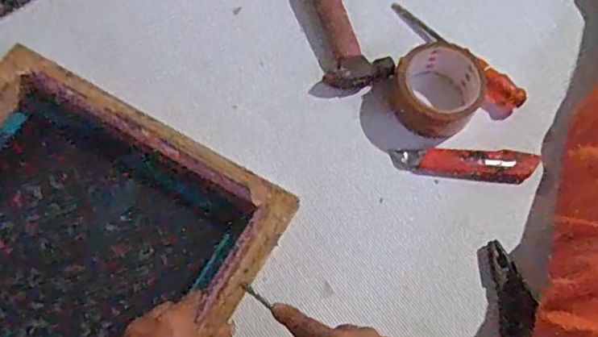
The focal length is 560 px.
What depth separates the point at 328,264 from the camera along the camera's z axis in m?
0.583

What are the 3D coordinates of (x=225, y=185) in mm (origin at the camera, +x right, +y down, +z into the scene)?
(-74, 17, 563)

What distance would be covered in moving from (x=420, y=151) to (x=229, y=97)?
22.6 centimetres

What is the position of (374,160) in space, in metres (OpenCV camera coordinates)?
(0.083, -0.009, 0.620)

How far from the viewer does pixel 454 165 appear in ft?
2.005

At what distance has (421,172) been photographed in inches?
24.11

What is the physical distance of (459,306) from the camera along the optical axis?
560mm

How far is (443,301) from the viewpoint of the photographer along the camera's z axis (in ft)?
1.850

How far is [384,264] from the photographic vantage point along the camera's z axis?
22.93 inches

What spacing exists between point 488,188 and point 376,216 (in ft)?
0.406

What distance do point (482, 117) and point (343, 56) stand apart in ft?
0.564

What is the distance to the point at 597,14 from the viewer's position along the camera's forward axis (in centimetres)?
66.7

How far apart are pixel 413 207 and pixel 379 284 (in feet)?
0.293

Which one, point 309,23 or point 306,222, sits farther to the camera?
point 309,23

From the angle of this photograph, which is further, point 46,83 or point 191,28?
point 191,28

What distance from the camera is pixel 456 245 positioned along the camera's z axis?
0.582 m

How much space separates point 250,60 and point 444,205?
0.908 feet

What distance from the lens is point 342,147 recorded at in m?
0.625

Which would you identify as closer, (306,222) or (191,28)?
(306,222)

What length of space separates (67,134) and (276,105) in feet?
0.743

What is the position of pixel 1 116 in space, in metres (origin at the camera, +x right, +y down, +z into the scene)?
(-0.311, -0.054, 0.584)
